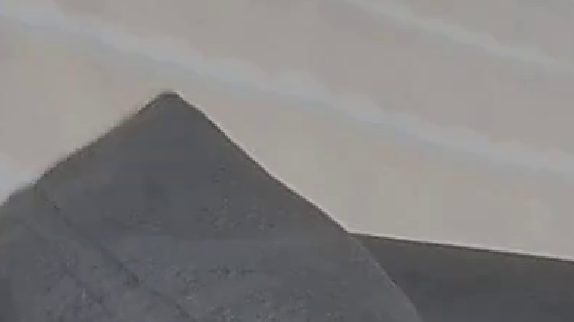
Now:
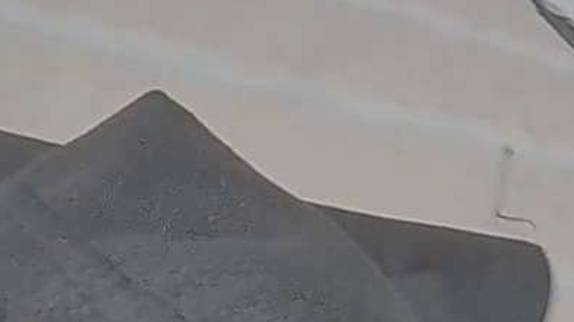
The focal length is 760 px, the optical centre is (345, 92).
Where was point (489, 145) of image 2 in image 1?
out of view
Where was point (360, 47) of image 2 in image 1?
out of view
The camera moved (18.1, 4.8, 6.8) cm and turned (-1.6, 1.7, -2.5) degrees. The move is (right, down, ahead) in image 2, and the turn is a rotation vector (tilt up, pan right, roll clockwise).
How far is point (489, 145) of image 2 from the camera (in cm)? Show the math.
In image 1: out of view, so can't triangulate
Estimated depth: about 38.3 cm
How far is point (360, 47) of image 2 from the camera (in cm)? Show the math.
In image 1: out of view, so can't triangulate
Estimated depth: about 37.9 cm
